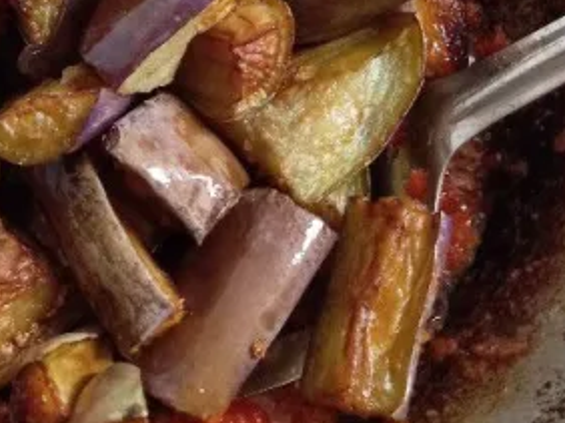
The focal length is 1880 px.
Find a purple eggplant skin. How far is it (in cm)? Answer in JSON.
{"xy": [235, 301], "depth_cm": 43.7}
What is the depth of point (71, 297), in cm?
46.0
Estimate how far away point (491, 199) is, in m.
0.480
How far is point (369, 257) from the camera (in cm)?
43.8
